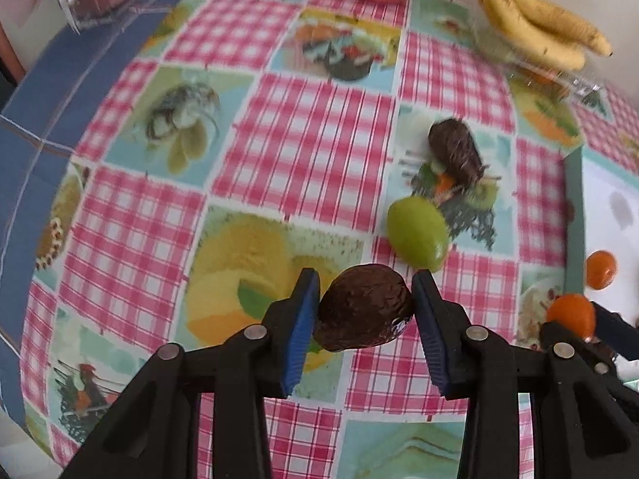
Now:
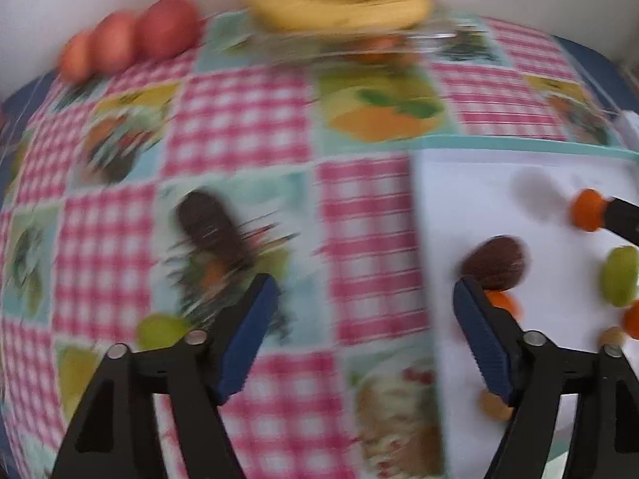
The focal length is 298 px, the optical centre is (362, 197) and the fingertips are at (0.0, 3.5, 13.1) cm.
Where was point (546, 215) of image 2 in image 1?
[624, 226]
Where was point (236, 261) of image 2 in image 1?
[468, 181]
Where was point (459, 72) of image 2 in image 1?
[585, 113]
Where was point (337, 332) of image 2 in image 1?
[520, 251]
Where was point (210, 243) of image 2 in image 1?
[463, 162]
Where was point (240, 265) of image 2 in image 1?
[466, 185]
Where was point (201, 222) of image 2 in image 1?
[461, 143]
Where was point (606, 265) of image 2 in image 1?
out of view
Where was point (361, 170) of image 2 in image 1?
[540, 153]
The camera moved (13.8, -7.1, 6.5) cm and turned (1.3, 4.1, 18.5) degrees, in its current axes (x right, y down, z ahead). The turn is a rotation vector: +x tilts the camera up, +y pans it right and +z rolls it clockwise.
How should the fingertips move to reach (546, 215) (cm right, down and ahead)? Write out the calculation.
In image 1: (624, 226)
Lens distortion: too large to triangulate
Estimated depth ≈ 20.3 cm
Right of the camera ≈ 14.5 cm
Down from the camera ≈ 1.4 cm
From the fingertips = (right, down, depth) - fingertips = (14.5, 1.4, 20.3) - (0.0, 3.5, 13.1) = (14.5, -2.1, 7.2) cm
Would the fingertips close on that exact spot? no
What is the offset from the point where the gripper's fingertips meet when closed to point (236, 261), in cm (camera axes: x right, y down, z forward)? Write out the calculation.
In image 1: (468, 181)
Lens distortion: too large to triangulate
Estimated depth ≈ 16.1 cm
Right of the camera ≈ -7.4 cm
Down from the camera ≈ 3.7 cm
From the fingertips = (right, down, depth) - fingertips = (-7.4, 3.7, 16.1) - (0.0, 3.5, 13.1) = (-7.4, 0.2, 3.0) cm
Would the fingertips close on that exact spot? no
